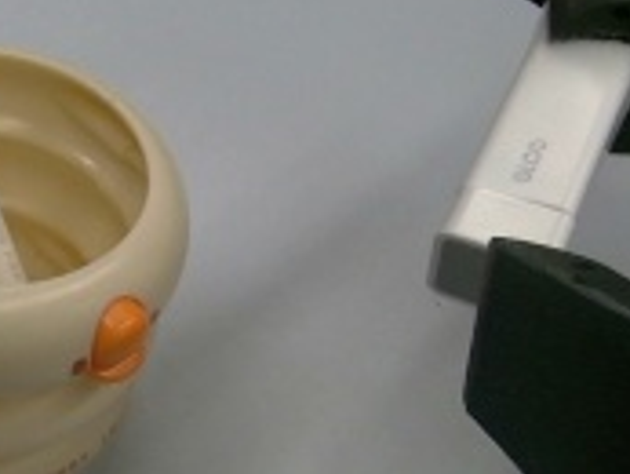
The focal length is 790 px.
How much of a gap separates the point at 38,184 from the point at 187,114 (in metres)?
0.134

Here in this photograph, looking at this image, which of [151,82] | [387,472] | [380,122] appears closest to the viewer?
[387,472]

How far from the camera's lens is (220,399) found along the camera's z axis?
0.273 metres

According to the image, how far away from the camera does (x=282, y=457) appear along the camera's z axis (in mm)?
268

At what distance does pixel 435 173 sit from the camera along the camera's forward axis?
40.1cm

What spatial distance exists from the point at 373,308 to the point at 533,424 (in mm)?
233

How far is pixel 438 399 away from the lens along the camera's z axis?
0.311m

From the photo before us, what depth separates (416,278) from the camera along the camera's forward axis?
1.145 feet

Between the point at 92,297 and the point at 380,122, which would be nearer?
the point at 92,297

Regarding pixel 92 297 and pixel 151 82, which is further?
pixel 151 82

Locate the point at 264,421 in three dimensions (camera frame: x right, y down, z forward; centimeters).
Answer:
(-1.8, 6.4, 27.4)

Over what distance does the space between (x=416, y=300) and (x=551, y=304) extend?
0.248 metres

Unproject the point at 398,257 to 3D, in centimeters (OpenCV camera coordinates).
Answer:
(3.4, 0.9, 35.4)

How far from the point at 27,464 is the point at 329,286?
15.8cm

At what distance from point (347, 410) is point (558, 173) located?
0.161 m

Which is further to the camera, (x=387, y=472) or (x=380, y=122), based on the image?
(x=380, y=122)

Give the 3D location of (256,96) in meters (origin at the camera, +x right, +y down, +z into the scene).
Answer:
(-0.029, -0.068, 0.391)

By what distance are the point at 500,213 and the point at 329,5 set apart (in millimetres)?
351

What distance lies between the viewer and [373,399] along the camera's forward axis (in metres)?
0.299

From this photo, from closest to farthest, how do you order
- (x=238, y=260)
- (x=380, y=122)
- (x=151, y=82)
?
1. (x=238, y=260)
2. (x=151, y=82)
3. (x=380, y=122)

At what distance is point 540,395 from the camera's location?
9.5 centimetres

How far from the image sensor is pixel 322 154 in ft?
1.248

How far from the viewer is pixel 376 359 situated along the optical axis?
1.024ft
